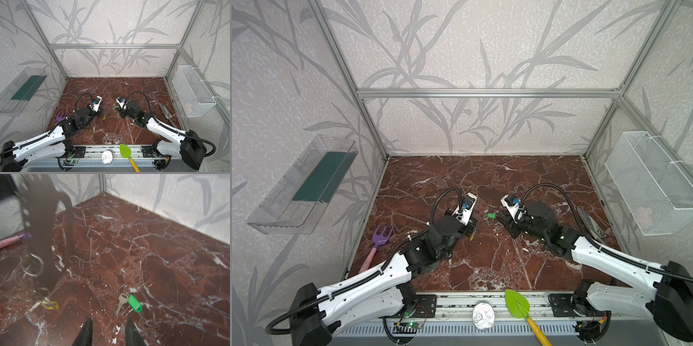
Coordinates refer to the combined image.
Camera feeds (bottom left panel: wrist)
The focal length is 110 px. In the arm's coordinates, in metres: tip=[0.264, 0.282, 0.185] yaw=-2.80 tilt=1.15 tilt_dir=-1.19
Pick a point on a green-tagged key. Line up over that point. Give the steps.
Green-tagged key: pixel (123, 302)
Where the gripper would land: (112, 341)
Error right in the picture ≈ 0.031 m
Error up in the picture ≈ 0.078 m
Picture right, in the arm's axes = (cos(yaw), sin(yaw)) = (cos(-2.80), sin(-2.80)) = (-0.942, -0.335)
Picture up, in the arm's axes = (-sin(yaw), cos(yaw)) = (0.335, -0.942)
Move = error right × picture right + error up × picture up = 0.031 × (-0.942, -0.335) + 0.078 × (0.335, -0.942) = (-0.003, -0.084) m
Goal = tip + move = (0.264, 0.282) + (-0.003, -0.084) = (0.261, 0.198) m
Distance to move = √((-0.003)² + (-0.084)²) = 0.084 m
Lined up before moving (within 0.02 m)? 0.084 ≥ 0.02, so no
